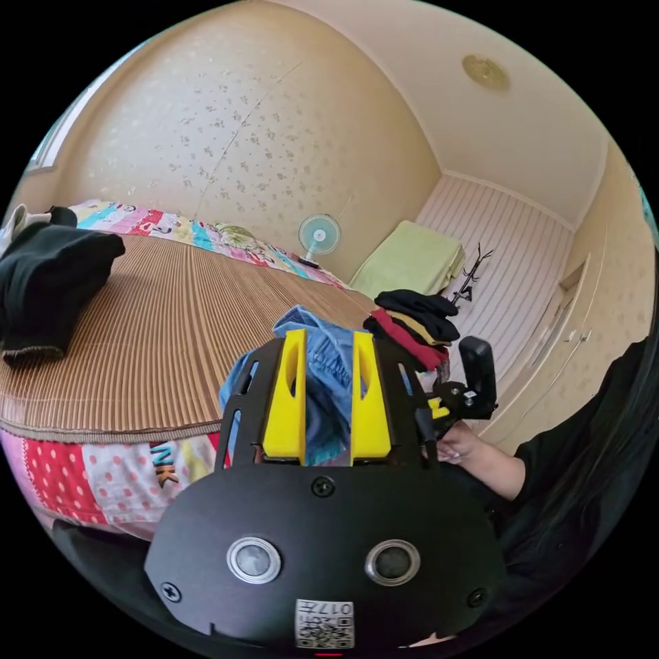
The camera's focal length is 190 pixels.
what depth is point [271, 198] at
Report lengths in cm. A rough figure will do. Around 132 cm.
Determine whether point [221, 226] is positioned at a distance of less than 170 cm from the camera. Yes.
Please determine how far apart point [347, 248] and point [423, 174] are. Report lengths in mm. Roughly 1664 mm in a straight line.
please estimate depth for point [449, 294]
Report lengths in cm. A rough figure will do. 212 cm or so.
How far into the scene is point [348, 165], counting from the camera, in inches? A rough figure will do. It's roughly 57 in from the lens.
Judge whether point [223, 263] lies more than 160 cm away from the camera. No.
